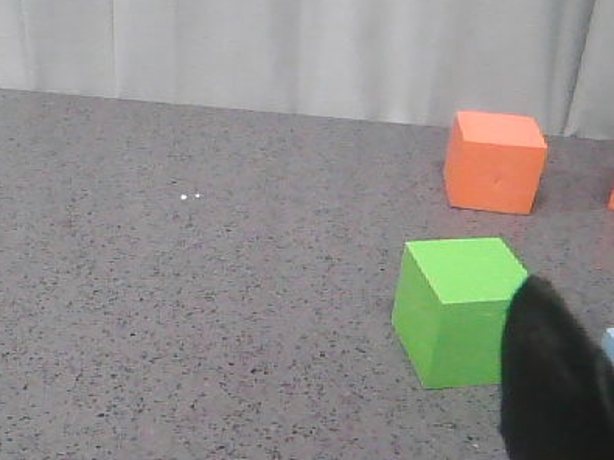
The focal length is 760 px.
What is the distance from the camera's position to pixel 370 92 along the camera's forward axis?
0.746 m

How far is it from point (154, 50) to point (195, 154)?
134 mm

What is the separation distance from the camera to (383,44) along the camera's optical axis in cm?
72.0

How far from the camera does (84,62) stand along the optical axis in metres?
0.736

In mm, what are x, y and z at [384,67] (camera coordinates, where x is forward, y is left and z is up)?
(733, -74, 156)

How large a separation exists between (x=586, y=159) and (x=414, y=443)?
403mm

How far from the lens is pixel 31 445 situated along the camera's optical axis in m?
0.383

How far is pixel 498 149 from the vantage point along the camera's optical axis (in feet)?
1.931

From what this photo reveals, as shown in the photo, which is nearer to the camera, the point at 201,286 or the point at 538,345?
the point at 538,345

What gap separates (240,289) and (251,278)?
0.014 metres

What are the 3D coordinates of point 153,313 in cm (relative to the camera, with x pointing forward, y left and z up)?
(47.8, 9.7, -5.3)

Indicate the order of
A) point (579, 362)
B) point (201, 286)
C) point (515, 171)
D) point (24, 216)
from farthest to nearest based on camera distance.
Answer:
point (515, 171), point (24, 216), point (201, 286), point (579, 362)

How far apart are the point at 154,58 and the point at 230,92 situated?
81mm

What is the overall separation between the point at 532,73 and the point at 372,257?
0.292m

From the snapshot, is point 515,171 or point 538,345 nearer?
point 538,345

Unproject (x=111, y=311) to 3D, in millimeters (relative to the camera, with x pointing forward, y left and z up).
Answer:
(475, 123, -51)

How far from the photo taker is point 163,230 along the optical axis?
0.559 m

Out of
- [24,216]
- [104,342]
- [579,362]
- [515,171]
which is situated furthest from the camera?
[515,171]

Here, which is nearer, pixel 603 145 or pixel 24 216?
pixel 24 216

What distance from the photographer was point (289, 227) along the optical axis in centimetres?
57.7

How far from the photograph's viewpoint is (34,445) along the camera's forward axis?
1.257 ft

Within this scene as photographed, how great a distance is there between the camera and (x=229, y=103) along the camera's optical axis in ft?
2.474

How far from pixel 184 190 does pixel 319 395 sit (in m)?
0.243
